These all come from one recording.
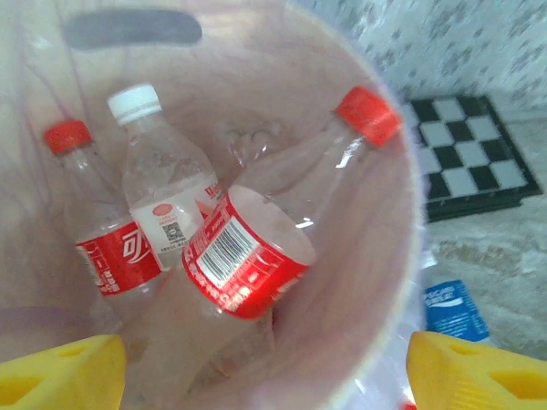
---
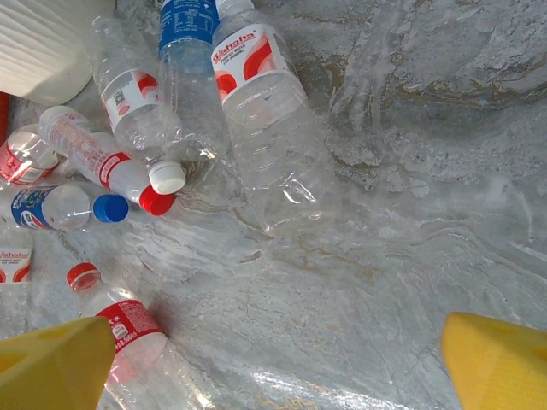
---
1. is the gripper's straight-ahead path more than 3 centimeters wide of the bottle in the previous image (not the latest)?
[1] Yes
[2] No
[2]
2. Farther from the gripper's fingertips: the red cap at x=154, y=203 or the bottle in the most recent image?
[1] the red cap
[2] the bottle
[2]
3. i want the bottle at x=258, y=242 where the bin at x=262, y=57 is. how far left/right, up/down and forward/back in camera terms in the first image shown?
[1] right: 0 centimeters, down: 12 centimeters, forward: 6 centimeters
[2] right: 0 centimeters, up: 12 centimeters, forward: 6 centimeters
[2]
